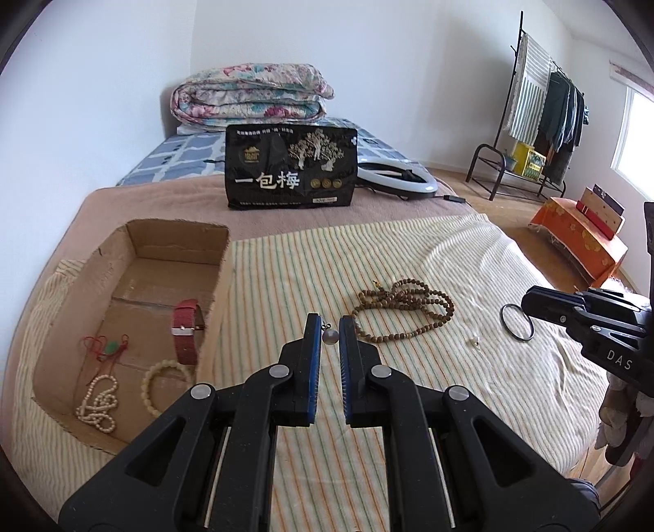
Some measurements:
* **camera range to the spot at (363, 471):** 6 in.
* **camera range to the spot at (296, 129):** 15 in.
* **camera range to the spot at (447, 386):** 9 in.
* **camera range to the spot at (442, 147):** 72 in.
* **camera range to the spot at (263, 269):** 13 in.
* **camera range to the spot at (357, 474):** 6 in.
